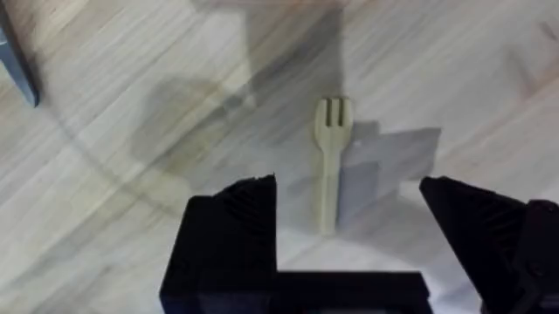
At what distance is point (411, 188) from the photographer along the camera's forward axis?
0.839 ft

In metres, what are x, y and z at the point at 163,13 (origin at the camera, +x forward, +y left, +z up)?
(0.188, 0.067, 0.087)

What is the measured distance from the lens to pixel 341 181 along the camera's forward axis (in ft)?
0.81

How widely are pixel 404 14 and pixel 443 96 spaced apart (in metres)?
0.07

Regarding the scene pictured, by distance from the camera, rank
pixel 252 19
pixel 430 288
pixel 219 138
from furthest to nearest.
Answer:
pixel 430 288, pixel 219 138, pixel 252 19

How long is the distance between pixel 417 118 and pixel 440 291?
186 mm

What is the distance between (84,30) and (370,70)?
0.18 meters

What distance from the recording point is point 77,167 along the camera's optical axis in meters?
0.22

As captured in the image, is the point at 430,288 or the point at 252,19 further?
the point at 430,288

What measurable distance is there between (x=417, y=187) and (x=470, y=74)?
0.09 metres

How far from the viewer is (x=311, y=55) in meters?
0.20

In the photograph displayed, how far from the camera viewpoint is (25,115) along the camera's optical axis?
205mm

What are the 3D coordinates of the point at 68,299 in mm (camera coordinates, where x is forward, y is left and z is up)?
(272, 178, -119)

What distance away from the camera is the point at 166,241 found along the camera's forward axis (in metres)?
0.26

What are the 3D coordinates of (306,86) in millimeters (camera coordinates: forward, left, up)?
(213, -20, 49)

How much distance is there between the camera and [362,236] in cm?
27.2

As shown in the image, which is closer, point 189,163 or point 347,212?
point 189,163

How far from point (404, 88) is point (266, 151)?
106 millimetres

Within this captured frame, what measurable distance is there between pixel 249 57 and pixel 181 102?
0.177 ft

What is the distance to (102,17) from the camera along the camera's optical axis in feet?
0.61

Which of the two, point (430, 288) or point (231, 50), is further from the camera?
point (430, 288)

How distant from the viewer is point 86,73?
0.20 metres

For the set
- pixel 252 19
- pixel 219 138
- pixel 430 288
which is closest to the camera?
pixel 252 19
